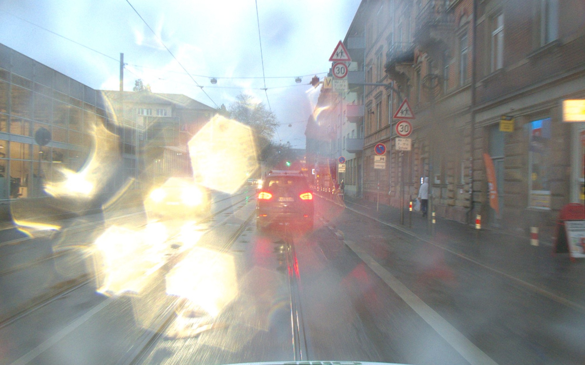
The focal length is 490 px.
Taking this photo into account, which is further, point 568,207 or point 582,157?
point 582,157

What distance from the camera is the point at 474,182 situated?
17749 mm

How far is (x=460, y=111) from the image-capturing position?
684 inches

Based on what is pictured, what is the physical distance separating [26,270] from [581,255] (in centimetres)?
1004

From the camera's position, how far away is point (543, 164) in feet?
45.4

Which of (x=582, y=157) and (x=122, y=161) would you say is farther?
(x=122, y=161)

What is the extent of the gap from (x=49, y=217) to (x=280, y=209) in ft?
27.5

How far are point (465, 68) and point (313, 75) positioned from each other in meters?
6.33

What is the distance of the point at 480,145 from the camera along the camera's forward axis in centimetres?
1709

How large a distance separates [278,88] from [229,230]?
18.7ft

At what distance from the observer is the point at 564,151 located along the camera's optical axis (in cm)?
1212

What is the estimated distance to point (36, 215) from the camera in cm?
1645

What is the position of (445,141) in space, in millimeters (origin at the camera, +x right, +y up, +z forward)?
(6509, 1583, 21588)

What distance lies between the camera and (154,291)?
6650mm

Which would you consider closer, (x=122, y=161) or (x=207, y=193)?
(x=207, y=193)

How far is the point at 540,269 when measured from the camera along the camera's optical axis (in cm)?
861

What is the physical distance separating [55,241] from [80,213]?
844cm

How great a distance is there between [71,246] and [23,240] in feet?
5.78

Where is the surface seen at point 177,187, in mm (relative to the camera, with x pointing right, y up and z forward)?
(-4893, -313, 20023)

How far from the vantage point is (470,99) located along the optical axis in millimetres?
18349

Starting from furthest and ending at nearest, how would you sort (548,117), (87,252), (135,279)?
(548,117), (87,252), (135,279)

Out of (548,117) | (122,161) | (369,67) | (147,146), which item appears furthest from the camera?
(147,146)

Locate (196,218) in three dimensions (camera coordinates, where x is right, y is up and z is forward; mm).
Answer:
(-4101, -1518, 19983)
